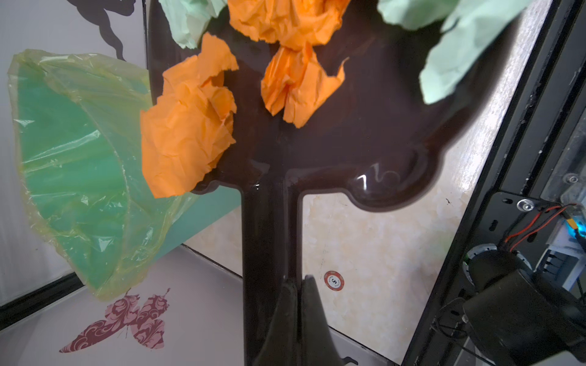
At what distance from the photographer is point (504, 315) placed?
18.1 centimetres

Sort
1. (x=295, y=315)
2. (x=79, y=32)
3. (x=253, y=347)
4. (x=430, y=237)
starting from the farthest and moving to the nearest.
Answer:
(x=79, y=32) > (x=430, y=237) > (x=253, y=347) > (x=295, y=315)

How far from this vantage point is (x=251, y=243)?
0.094 metres

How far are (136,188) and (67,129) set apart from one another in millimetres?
220

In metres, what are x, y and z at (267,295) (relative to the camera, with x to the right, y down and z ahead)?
(-0.013, 0.052, 0.093)

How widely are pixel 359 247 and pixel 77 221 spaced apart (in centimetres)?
43.0

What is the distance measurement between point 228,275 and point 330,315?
0.282 m

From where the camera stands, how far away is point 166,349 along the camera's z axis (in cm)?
41.7

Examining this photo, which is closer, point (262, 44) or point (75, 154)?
point (262, 44)

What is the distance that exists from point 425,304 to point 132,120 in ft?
1.570

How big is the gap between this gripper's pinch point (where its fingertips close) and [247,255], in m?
0.027

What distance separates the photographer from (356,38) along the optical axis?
3.14 inches

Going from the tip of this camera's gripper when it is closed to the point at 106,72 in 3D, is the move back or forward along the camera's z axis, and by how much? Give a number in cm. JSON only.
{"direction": "forward", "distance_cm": 12.1}

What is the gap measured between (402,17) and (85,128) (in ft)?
1.359

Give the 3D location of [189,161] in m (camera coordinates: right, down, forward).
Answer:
(-0.053, -0.006, 0.103)

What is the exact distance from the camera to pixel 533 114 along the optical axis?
0.247 metres

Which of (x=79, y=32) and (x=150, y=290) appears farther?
(x=150, y=290)

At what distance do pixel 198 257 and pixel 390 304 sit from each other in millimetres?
547

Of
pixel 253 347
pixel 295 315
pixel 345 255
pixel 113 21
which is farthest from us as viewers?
pixel 113 21

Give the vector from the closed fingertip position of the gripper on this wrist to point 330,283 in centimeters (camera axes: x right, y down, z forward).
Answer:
(7.0, 15.5, 32.0)

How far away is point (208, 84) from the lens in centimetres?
9.6

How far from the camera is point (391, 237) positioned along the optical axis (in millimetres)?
347

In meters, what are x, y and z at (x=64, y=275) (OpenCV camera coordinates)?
(-0.556, 0.227, 0.491)

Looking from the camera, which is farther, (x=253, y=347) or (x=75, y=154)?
(x=75, y=154)

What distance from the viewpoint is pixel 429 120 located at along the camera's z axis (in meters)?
0.074

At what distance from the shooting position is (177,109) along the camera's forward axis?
10.0 centimetres

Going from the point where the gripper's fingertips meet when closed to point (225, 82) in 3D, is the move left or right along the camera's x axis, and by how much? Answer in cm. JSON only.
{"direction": "left", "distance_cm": 3.4}
